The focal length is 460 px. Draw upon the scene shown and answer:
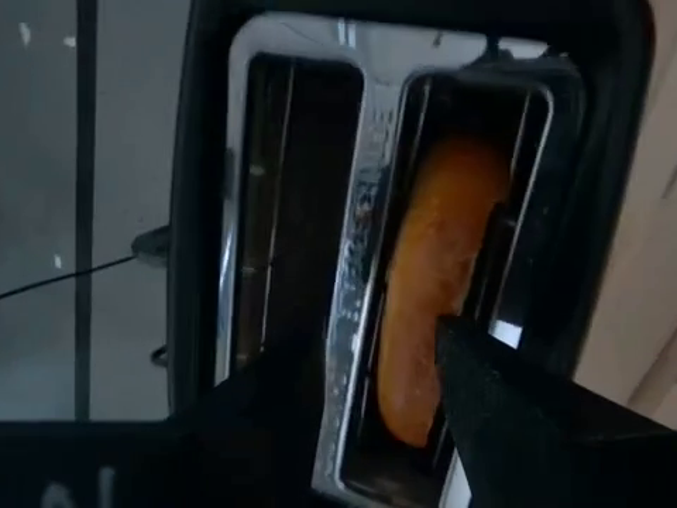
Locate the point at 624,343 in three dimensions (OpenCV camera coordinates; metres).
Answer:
(0.162, 0.051, 0.254)

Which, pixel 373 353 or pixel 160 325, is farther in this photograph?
pixel 160 325

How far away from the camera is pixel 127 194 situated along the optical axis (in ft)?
4.76

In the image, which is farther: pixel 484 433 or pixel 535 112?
pixel 535 112

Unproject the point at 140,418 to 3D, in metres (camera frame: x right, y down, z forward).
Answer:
(-0.779, 0.647, 1.795)

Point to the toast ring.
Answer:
(443,242)

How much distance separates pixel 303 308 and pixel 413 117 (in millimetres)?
61

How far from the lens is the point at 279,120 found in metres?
0.12

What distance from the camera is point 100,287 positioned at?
1.64 m

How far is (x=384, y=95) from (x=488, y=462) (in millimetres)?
78

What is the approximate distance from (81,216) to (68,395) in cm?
82.9

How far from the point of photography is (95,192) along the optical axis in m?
1.50

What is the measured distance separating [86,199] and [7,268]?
55.7 centimetres

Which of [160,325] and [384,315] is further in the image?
[160,325]

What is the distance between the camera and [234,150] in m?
0.12

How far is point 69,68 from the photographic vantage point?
138.3cm

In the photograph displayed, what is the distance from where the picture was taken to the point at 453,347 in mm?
90

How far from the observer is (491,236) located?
0.10 meters
